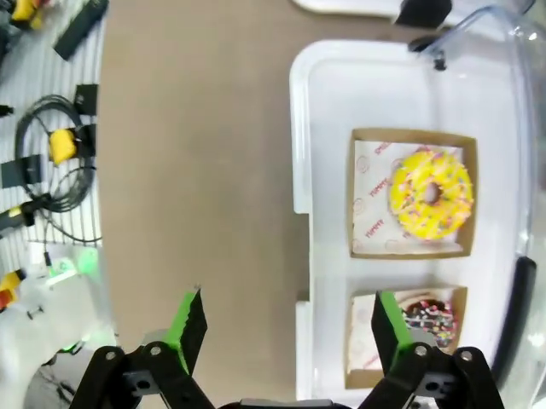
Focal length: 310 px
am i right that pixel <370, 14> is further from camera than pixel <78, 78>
No
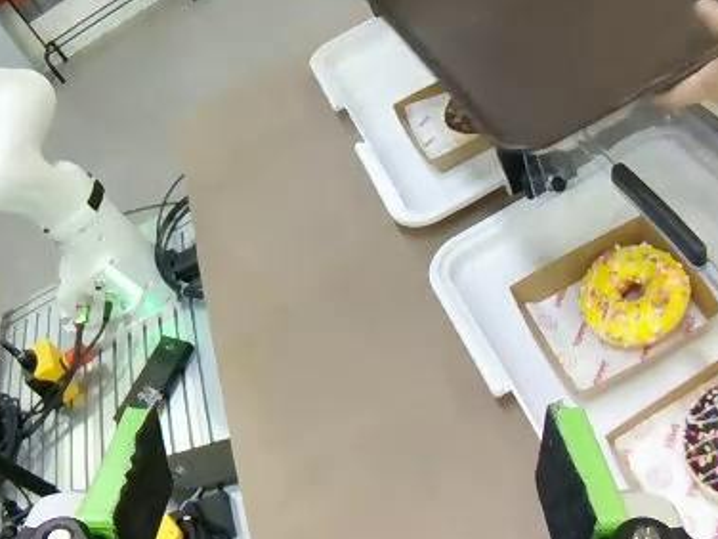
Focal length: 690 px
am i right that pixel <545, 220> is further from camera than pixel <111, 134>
No
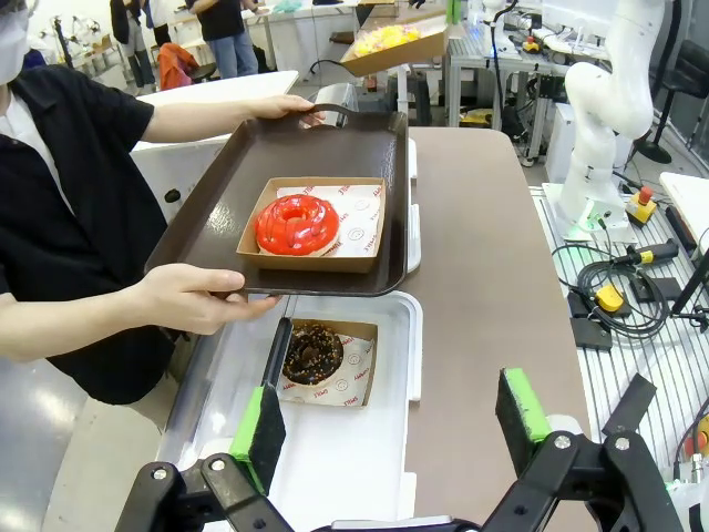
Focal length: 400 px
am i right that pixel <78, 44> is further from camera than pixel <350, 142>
Yes
